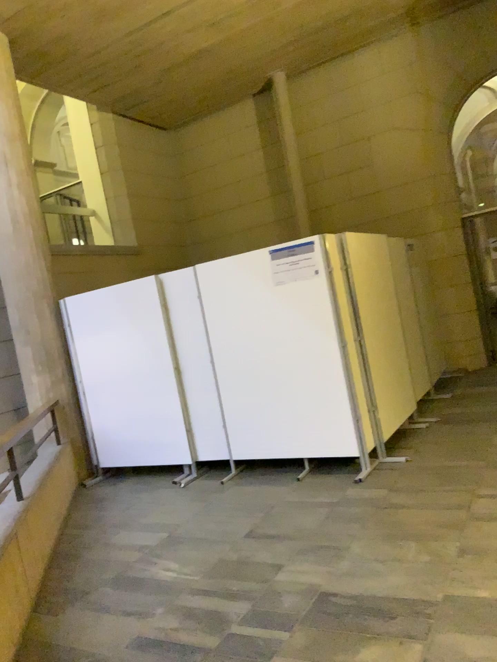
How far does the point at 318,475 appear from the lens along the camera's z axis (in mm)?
4496

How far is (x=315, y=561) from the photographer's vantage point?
308 cm

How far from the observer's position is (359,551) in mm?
3109

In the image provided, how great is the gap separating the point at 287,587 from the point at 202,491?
74.5 inches

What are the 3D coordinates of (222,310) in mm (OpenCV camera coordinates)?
(-216, -118, 4840)

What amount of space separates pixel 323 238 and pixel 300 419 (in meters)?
1.51

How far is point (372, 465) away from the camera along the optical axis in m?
4.47

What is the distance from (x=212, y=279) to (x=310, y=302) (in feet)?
3.08

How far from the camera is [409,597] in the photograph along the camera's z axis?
8.40 feet

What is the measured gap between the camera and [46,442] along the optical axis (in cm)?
449

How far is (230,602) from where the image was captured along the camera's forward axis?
2818mm

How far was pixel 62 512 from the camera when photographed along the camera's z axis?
447 centimetres

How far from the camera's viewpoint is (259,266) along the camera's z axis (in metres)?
4.64

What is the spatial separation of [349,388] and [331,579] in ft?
5.89

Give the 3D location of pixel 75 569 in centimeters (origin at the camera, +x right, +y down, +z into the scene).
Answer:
(-111, 158, 356)

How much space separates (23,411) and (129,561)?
4.74 ft

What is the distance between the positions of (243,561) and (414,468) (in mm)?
1676

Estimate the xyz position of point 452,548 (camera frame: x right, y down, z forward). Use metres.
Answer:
(1.10, 1.20, 2.95)
